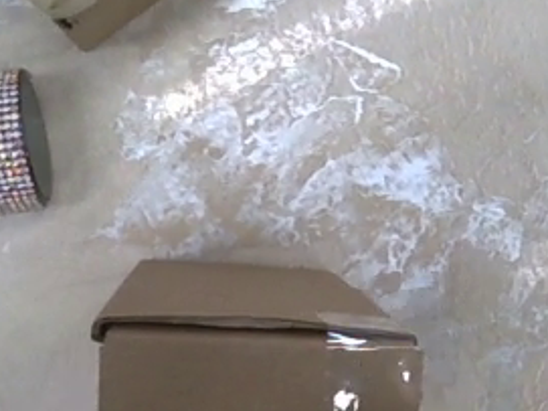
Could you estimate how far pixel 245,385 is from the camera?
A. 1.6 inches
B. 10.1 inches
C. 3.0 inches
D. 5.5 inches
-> D
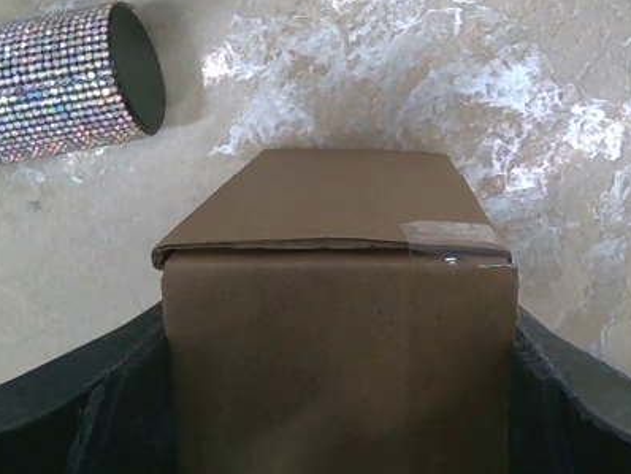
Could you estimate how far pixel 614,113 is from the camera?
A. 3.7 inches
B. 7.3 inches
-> B
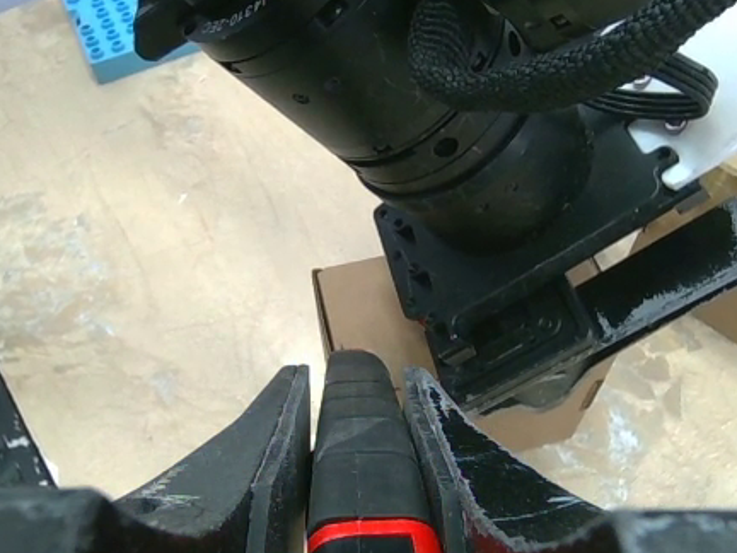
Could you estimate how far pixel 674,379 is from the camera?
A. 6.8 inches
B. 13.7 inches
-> B
